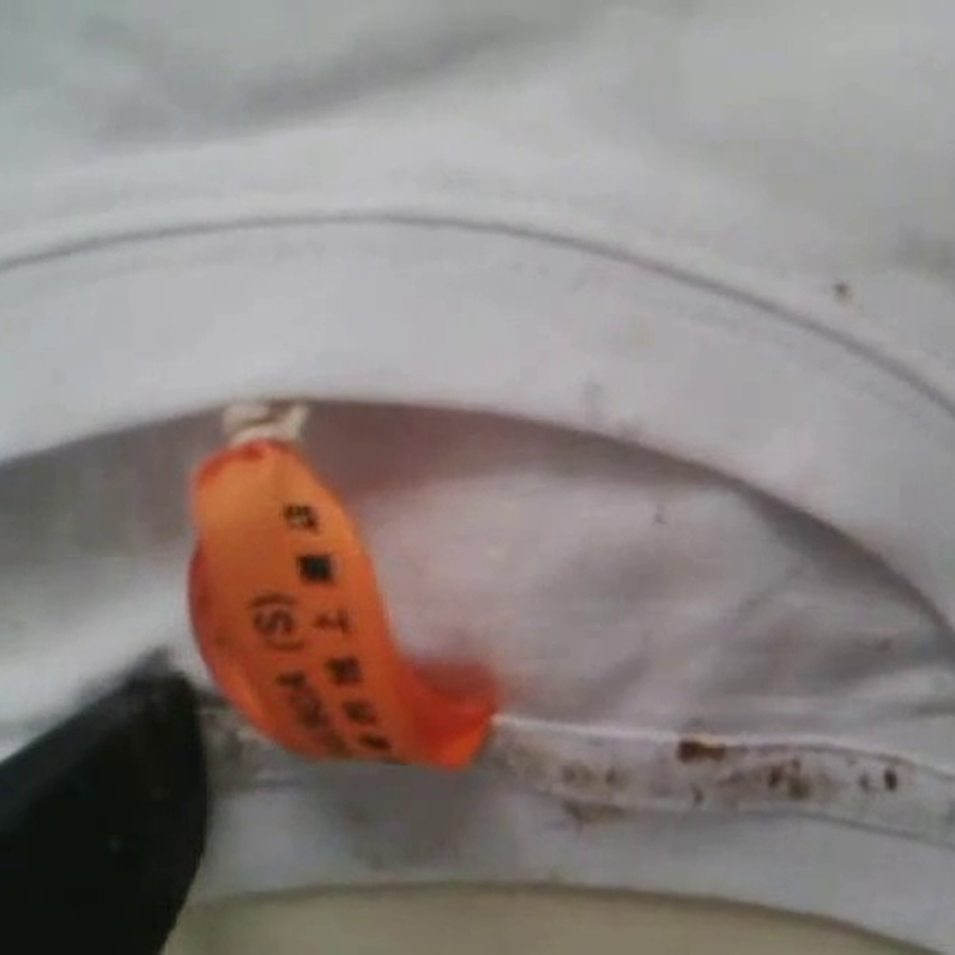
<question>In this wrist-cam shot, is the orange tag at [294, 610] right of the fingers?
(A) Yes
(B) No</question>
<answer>(B)</answer>
